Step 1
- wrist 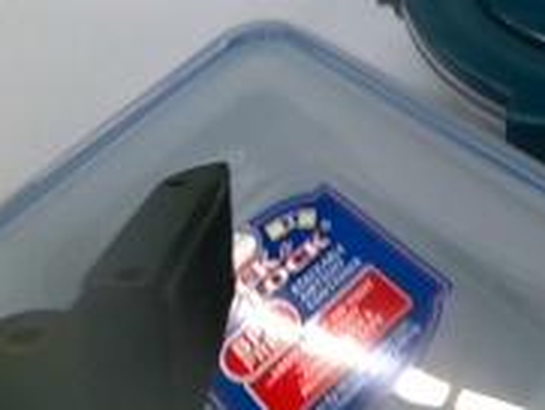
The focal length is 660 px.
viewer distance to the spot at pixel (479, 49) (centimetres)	16.9
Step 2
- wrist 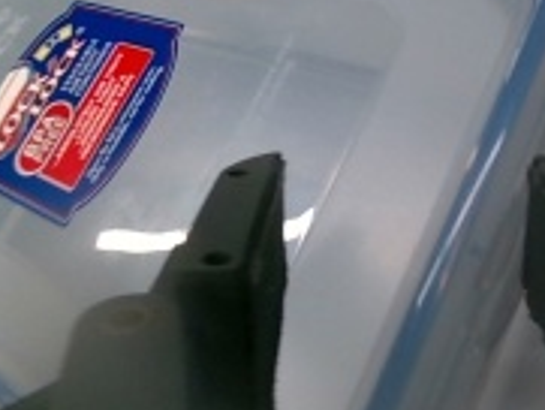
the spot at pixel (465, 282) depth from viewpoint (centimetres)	10.5
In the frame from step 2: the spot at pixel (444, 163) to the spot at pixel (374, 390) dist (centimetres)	4.0
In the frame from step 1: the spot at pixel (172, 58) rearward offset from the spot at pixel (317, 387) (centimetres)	18.4
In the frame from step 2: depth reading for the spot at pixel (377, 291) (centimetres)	10.9
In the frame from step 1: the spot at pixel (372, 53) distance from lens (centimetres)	27.7
